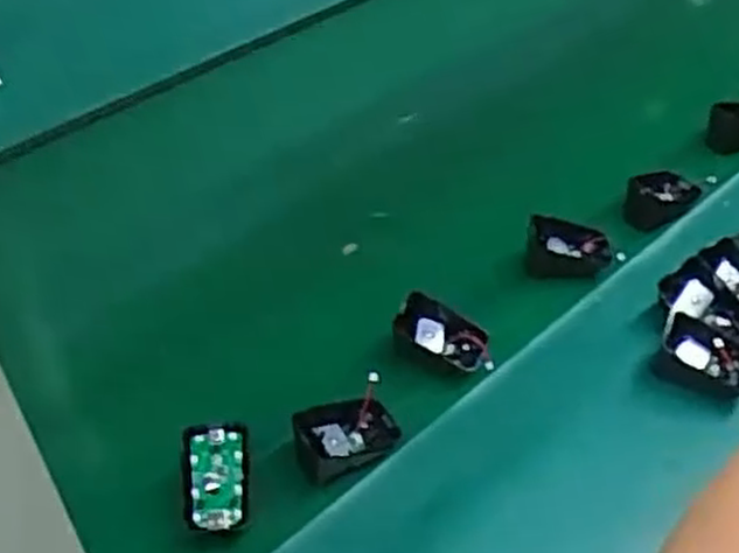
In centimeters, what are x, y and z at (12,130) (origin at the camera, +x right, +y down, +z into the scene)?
(-38.1, -15.6, 96.0)

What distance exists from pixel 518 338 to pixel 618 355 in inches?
3.65

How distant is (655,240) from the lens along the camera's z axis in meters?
0.746

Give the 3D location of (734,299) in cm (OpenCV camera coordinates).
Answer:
(27.7, 1.7, 67.4)

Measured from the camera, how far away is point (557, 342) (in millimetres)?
660

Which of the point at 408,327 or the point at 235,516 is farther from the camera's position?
the point at 408,327

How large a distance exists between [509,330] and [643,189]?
18.8cm

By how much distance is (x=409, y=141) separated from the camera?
5.649 ft

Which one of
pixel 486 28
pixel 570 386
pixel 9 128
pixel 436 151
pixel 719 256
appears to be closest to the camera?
pixel 570 386

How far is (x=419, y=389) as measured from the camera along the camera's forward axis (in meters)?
0.683

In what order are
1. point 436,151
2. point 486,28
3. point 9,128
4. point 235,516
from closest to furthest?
1. point 235,516
2. point 9,128
3. point 486,28
4. point 436,151

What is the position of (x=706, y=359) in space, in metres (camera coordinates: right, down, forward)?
(0.241, 0.060, 0.637)

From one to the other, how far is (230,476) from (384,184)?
1188 millimetres

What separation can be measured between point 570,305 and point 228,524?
328 mm

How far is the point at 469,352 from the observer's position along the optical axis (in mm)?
667

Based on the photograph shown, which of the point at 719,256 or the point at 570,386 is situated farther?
the point at 719,256

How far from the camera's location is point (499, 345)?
0.727 meters

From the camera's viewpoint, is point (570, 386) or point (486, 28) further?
point (486, 28)

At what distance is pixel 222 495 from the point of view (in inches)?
22.53

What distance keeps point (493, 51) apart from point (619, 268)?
89.2cm

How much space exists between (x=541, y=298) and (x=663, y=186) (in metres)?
0.175

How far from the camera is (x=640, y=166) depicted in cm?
248.9

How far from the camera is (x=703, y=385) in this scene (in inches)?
24.94
